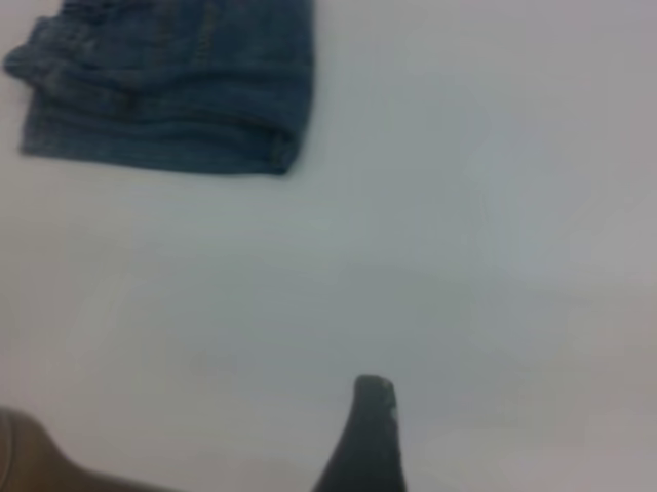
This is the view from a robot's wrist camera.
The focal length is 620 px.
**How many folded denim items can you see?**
There is one folded denim item in view.

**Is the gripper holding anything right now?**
No, nothing appears to be held by the gripper.

**Of the spot at x=85, y=312 and the spot at x=387, y=80, which sits deeper in the scene?**
The spot at x=387, y=80.

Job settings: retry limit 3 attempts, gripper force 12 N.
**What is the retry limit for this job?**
The retry limit is 3 attempts.

**Give me the range from the camera to the spot at x=346, y=342.**
0.438 m.

**What's the distance to the pants at pixel x=169, y=87 from the camera position?**
0.552 m.

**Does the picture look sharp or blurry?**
The picture looks rather soft and blurry.

**The spot at pixel x=31, y=456 is how far from the camera?**
0.408 m.

